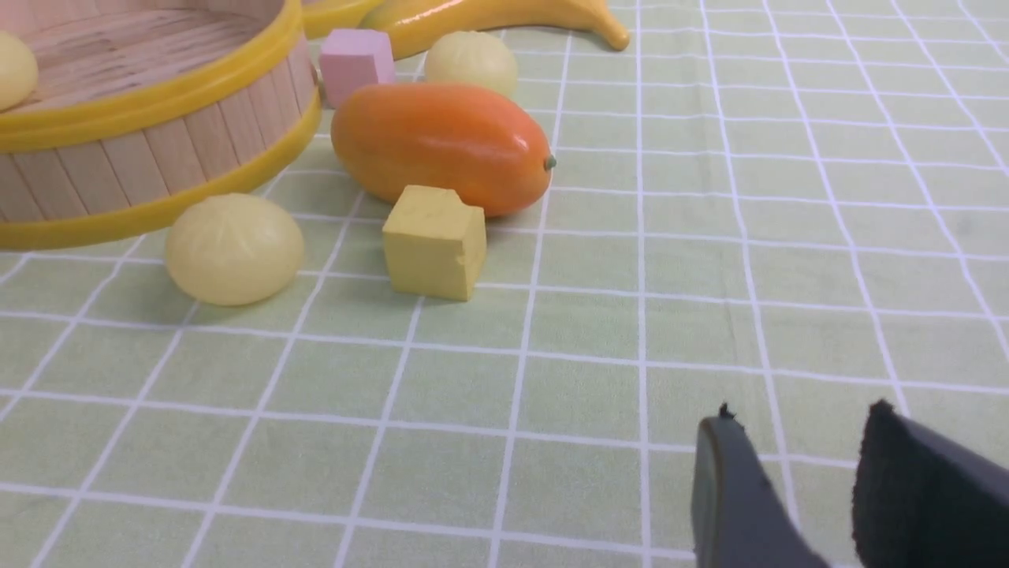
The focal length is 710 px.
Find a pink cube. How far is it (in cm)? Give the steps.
Location: (355, 56)
Endpoints: (321, 72), (392, 56)
Apparent span = √((392 - 321)² + (72 - 56)²) = 73 px
True span ≈ 4.3 cm
Distance = focal length × true span / apparent span = 710 × 4.3 / 73 = 41.8 cm
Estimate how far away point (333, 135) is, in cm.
36.0
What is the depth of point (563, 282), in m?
0.320
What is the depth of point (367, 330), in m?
0.301
